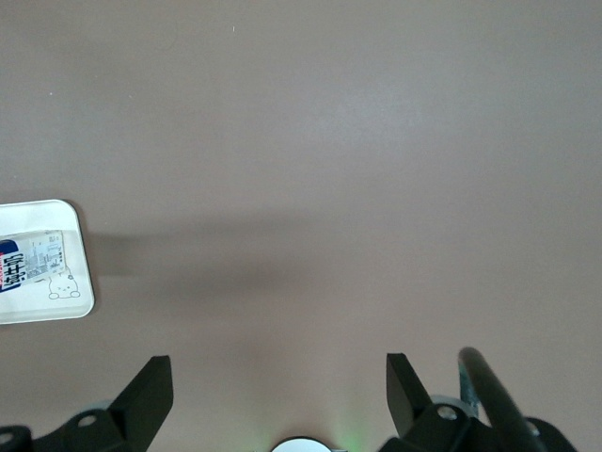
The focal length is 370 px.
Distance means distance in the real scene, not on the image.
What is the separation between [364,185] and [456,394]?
44.3cm

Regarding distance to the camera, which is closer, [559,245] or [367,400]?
[559,245]

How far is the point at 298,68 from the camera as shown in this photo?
23.26 inches

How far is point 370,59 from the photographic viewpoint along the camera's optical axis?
585 mm

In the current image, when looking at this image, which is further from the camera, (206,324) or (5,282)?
(206,324)

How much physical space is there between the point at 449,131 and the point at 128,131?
1.776ft

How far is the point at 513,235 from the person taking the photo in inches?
24.93

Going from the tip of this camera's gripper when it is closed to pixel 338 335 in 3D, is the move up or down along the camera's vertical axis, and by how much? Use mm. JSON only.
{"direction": "down", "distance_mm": 142}

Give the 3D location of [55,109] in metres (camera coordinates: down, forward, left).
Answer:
(-0.200, 0.613, 0.421)

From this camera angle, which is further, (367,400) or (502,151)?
(367,400)

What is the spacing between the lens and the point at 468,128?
1.972 feet

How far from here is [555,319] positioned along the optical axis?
0.661 metres

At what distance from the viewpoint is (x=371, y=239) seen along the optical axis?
64.2 centimetres

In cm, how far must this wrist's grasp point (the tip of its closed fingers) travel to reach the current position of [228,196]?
49.9

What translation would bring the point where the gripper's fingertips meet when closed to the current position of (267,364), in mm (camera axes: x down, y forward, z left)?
(203, 531, 58)

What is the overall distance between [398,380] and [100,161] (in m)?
0.655

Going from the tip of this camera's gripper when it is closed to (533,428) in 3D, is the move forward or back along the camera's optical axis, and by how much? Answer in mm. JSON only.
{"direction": "back", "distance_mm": 70}

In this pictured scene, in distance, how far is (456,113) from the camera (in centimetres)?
59.7

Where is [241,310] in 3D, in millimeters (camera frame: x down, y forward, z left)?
(153, 674, 115)

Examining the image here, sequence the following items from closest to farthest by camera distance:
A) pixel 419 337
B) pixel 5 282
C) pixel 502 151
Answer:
pixel 5 282
pixel 502 151
pixel 419 337

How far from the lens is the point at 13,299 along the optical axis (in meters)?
0.670

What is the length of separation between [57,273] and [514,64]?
863 mm

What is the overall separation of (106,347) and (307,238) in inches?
17.49

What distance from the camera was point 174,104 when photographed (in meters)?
0.607

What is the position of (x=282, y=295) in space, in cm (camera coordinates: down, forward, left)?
(12.4, 66.6, 3.8)

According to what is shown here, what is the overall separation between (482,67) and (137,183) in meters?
0.608

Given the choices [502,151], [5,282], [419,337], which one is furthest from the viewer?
[419,337]
